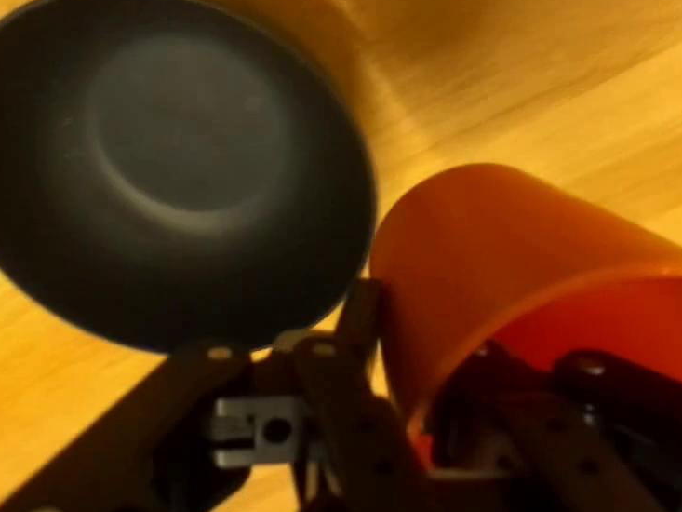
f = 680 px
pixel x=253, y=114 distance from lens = 308mm
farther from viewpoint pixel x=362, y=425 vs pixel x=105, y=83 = pixel x=105, y=83
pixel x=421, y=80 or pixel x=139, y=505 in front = pixel x=139, y=505
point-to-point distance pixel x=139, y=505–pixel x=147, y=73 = 246mm
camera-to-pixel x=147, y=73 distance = 296mm
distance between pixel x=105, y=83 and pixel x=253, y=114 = 68mm
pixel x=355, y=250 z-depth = 288mm
